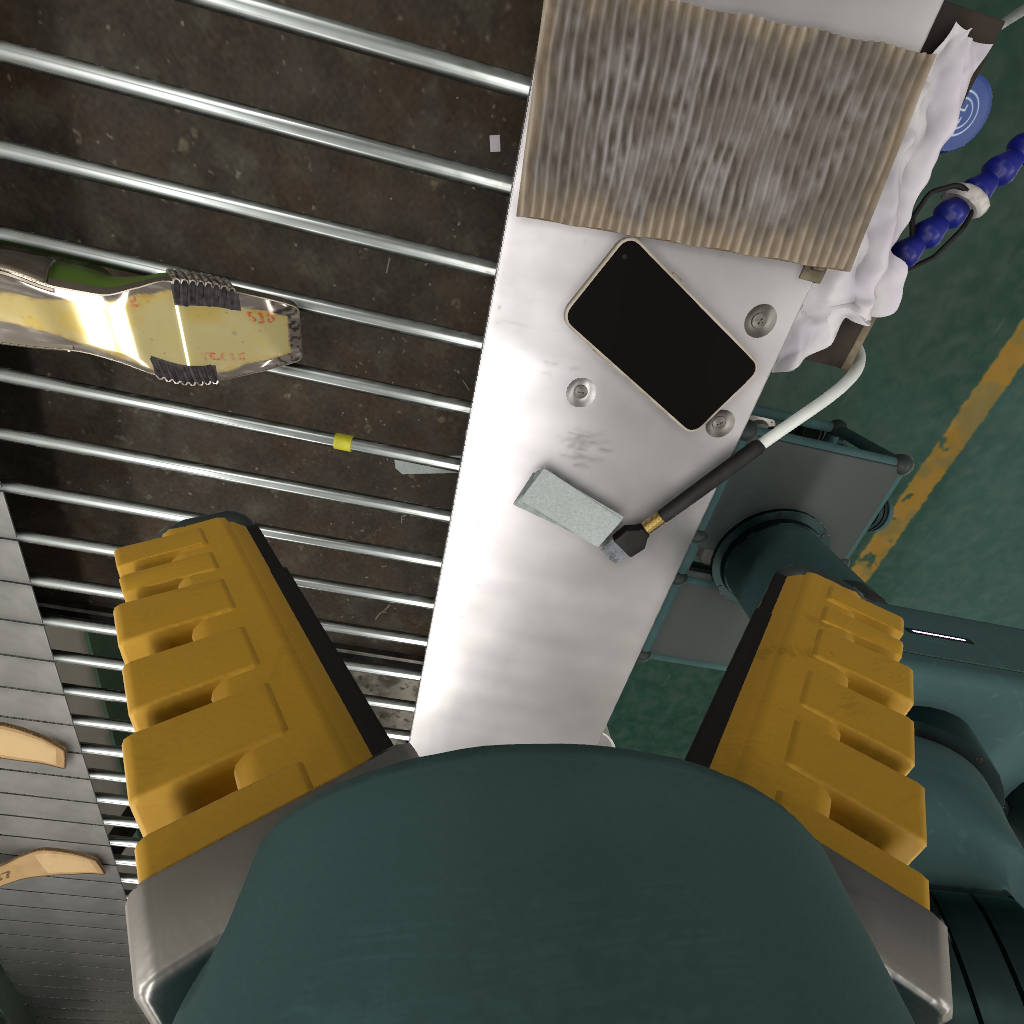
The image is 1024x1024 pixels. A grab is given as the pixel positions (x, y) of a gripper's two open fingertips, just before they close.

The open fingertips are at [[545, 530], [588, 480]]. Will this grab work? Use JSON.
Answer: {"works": true}

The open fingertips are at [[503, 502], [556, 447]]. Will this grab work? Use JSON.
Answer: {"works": false, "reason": "slips"}

